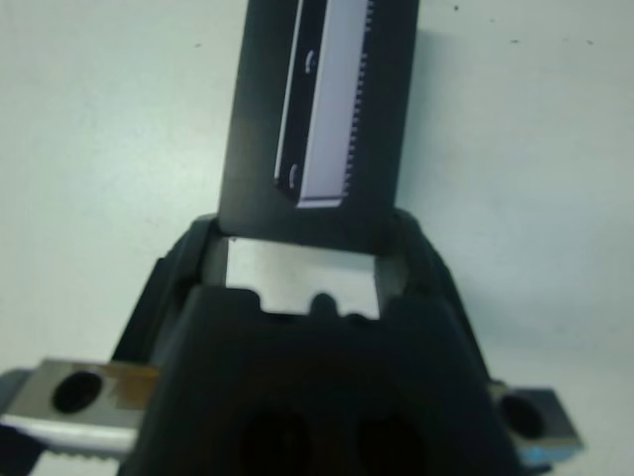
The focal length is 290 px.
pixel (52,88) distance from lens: 14.9 centimetres
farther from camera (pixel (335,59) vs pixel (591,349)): pixel (591,349)
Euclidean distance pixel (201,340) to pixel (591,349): 18.0 centimetres
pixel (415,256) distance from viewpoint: 8.4 centimetres
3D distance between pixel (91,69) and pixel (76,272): 10.4 centimetres
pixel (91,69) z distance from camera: 14.7 centimetres
